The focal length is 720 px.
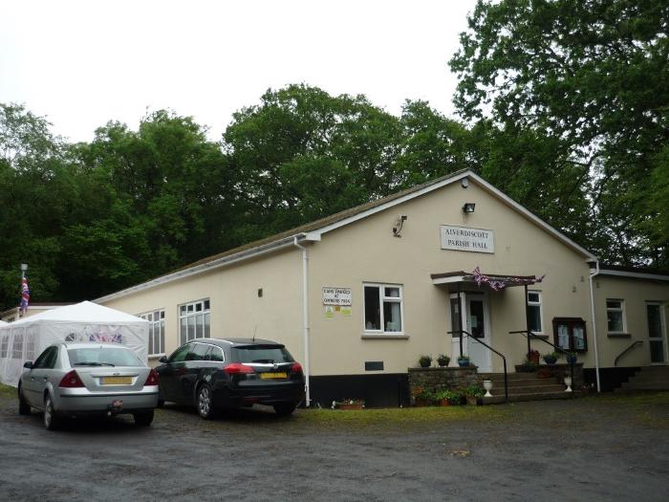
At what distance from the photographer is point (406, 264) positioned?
18891mm

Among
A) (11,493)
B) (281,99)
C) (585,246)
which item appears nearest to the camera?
(11,493)

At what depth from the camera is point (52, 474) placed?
328 inches

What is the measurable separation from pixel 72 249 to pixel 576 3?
32834 mm

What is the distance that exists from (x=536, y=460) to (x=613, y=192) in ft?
88.3

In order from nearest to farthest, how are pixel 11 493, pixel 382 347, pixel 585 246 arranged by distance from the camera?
pixel 11 493 → pixel 382 347 → pixel 585 246

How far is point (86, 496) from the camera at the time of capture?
720cm

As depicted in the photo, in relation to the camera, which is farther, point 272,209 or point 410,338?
point 272,209

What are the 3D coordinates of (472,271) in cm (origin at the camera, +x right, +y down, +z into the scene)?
(389, 56, 2020)

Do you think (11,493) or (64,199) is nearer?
(11,493)

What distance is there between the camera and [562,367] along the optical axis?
19703 mm

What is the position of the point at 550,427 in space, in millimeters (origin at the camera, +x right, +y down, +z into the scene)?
(3805, 3108, 12617)

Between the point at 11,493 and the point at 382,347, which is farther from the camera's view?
the point at 382,347

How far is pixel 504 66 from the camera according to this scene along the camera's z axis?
77.2 ft

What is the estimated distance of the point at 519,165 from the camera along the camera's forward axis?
81.1 feet

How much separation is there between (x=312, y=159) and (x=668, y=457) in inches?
1335

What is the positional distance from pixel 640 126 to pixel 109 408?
17.4 meters

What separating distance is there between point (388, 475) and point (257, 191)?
4063 cm

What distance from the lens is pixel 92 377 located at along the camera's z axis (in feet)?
39.5

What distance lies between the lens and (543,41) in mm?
23344

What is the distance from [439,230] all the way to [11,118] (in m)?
32.2

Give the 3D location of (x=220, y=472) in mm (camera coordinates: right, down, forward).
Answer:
(-1344, 2609, 8445)

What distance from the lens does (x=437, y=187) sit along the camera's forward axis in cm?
1977
